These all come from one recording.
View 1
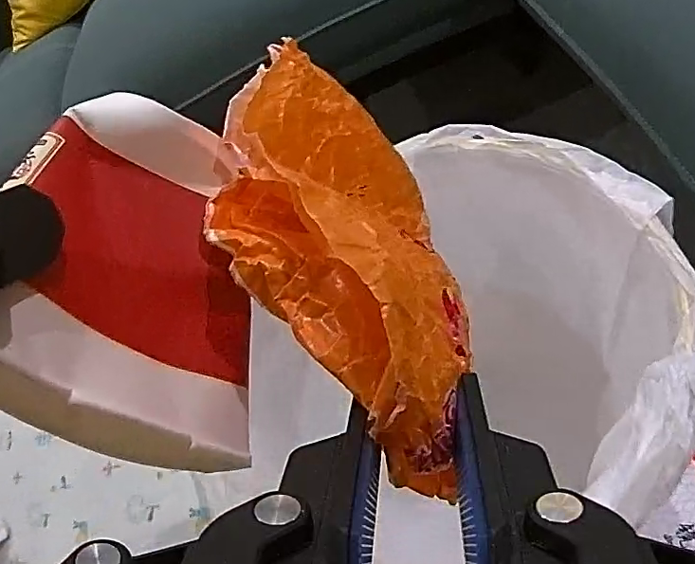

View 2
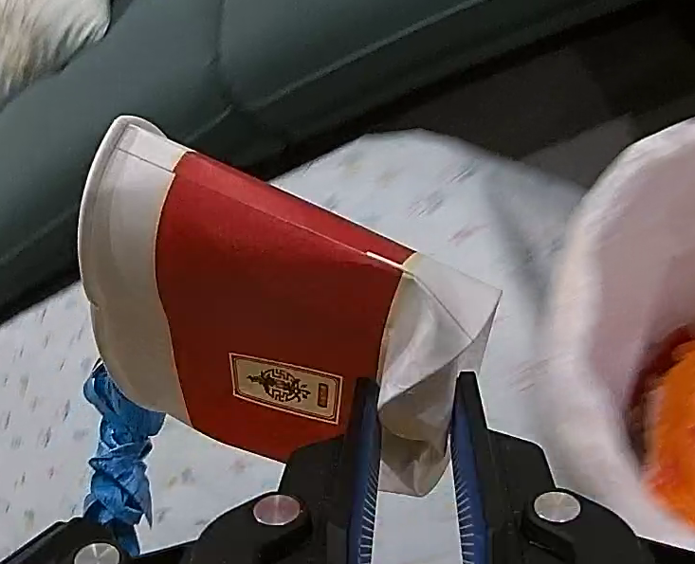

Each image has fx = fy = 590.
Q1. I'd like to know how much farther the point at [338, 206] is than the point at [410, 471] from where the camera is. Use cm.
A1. 28.3 centimeters

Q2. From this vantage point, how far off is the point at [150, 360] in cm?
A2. 13.5 centimeters

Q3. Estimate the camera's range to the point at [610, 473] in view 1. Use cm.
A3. 20.9 centimeters

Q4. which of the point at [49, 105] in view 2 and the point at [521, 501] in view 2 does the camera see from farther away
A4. The point at [49, 105] in view 2

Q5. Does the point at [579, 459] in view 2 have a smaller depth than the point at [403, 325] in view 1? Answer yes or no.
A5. No

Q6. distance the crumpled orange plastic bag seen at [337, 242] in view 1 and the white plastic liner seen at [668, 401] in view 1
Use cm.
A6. 17.8 centimeters

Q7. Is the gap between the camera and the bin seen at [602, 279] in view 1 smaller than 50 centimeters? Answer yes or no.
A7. Yes

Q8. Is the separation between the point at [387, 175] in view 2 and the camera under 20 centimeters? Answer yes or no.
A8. No

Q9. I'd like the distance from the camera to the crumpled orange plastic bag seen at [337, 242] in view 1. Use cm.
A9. 10.9 centimeters

